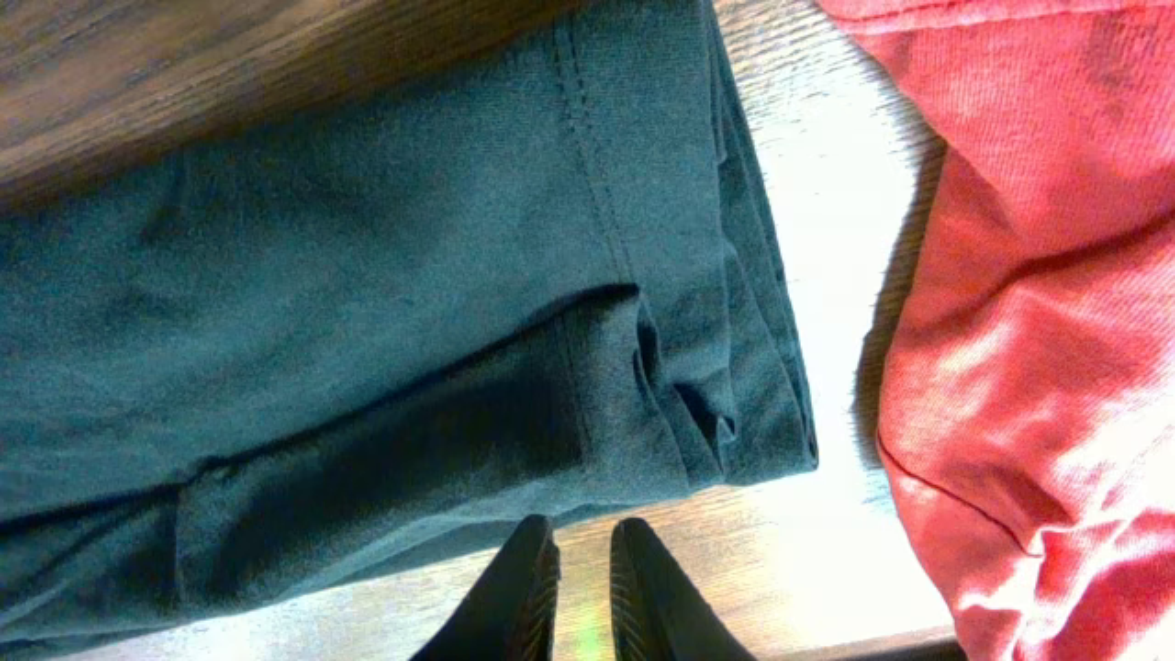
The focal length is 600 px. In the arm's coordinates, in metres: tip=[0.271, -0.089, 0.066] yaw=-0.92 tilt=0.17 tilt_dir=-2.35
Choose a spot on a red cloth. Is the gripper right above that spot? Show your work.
Red cloth: at (1025, 430)
Where the gripper would land: (577, 337)
Offset right in the image ≈ 0.110 m
Offset up in the image ≈ -0.019 m
Image right, in the arm's axes = (cos(yaw), sin(yaw)) = (cos(-0.92), sin(-0.92)) = (0.606, -0.796)
Image up, in the arm's axes = (-sin(yaw), cos(yaw)) = (0.796, 0.606)
Move = offset right * image right + offset up * image up = 0.110 * (0.606, -0.796) + (-0.019) * (0.796, 0.606) = (0.052, -0.099) m
Target = tip + move = (0.271, -0.089) + (0.052, -0.099) = (0.323, -0.188) m
Length of the move = sqrt(0.052^2 + (-0.099)^2) = 0.112 m
Lined up (within 0.02 m)? 0.112 >= 0.02, so no
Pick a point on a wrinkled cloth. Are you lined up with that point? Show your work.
Wrinkled cloth: at (401, 324)
Where the gripper would land: (577, 337)
Offset right in the image ≈ -0.044 m
Offset up in the image ≈ 0.001 m
Image right, in the arm's axes = (cos(yaw), sin(yaw)) = (cos(-0.92), sin(-0.92)) = (0.606, -0.796)
Image up, in the arm's axes = (-sin(yaw), cos(yaw)) = (0.796, 0.606)
Move = offset right * image right + offset up * image up = -0.044 * (0.606, -0.796) + 0.001 * (0.796, 0.606) = (-0.026, 0.036) m
Target = tip + move = (0.271, -0.089) + (-0.026, 0.036) = (0.245, -0.053) m
Length of the move = sqrt((-0.026)^2 + 0.036^2) = 0.044 m
Lined up (within 0.02 m)? 0.044 >= 0.02, so no
